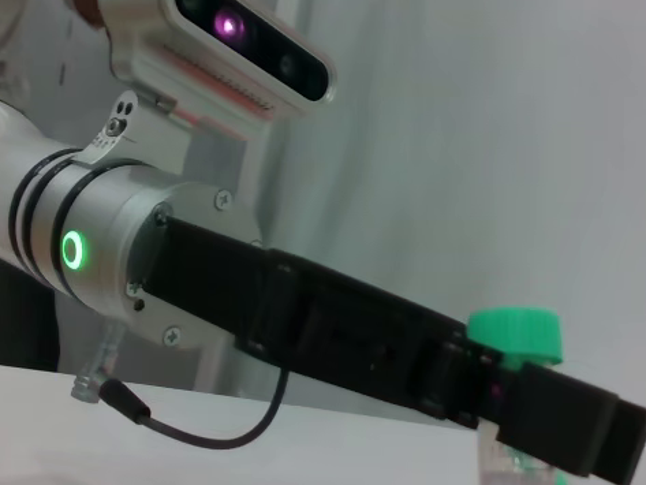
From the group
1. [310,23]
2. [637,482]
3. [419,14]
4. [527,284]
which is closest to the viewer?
[637,482]

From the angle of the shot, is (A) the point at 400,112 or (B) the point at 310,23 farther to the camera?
(B) the point at 310,23

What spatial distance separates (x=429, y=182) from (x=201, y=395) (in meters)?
0.475

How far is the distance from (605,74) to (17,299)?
992 millimetres

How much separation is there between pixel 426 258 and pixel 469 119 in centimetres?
17.4

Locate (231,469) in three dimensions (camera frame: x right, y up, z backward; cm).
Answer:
(-6.3, -15.6, -56.5)

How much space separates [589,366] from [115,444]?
0.403m

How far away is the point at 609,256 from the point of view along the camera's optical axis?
0.714m

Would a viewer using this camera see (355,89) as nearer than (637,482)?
No

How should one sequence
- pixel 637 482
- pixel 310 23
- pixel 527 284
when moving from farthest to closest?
pixel 310 23
pixel 527 284
pixel 637 482

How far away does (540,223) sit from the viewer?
2.663ft

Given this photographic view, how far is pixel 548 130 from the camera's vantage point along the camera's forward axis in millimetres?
825

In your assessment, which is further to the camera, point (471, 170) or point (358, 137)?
point (358, 137)

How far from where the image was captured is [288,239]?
1516mm

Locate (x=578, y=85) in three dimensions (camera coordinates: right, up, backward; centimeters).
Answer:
(24.1, 14.8, -79.4)

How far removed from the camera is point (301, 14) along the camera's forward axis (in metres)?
1.563

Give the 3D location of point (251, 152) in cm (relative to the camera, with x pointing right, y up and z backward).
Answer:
(-14.6, 18.5, -169.5)

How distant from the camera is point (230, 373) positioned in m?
1.686

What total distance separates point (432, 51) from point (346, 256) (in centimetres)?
33.3

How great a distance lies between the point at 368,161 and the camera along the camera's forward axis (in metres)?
1.226

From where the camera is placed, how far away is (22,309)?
136.3 cm

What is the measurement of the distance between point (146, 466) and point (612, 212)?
0.441 metres

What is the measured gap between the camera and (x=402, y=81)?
115.5cm
